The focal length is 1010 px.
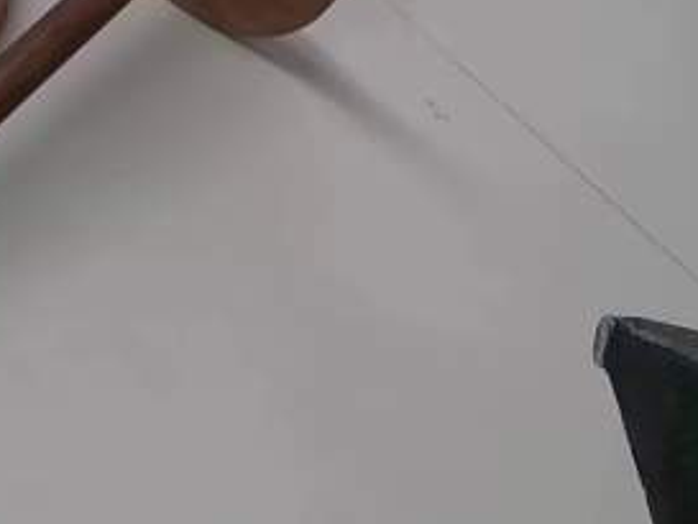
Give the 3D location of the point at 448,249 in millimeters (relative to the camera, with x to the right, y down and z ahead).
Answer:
(27, -4, 300)

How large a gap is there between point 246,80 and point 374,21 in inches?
2.45

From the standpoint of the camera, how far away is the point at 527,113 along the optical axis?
35.1 centimetres

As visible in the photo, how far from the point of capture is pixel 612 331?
11.0cm

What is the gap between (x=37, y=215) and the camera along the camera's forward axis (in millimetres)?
251

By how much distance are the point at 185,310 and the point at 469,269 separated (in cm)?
8.8

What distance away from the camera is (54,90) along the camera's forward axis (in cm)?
27.7

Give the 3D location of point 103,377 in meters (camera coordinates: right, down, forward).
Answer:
(-0.058, 0.027, 0.232)

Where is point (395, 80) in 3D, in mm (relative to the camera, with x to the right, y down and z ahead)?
(14, -59, 335)

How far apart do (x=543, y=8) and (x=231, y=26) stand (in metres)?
0.137

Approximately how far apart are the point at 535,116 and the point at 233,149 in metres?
0.113

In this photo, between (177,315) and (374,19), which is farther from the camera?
(374,19)

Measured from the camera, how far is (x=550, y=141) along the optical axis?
348 mm

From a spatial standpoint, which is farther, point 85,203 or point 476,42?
point 476,42

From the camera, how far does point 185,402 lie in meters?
0.237

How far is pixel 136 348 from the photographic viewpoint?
0.788ft

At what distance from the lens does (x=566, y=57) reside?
37.9cm

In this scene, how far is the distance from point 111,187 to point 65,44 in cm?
4.2

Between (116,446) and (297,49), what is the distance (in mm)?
154

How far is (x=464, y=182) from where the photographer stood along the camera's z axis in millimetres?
319
